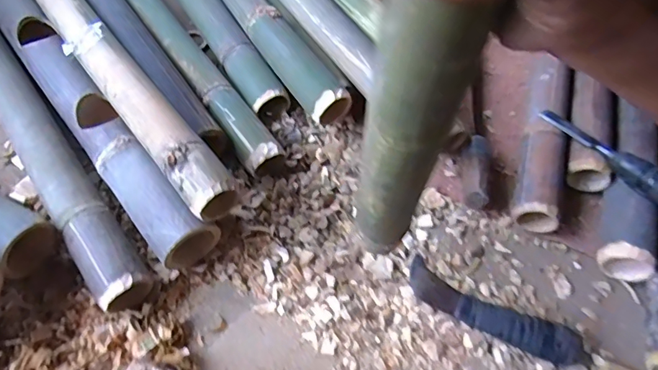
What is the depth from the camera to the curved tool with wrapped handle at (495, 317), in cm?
55.2
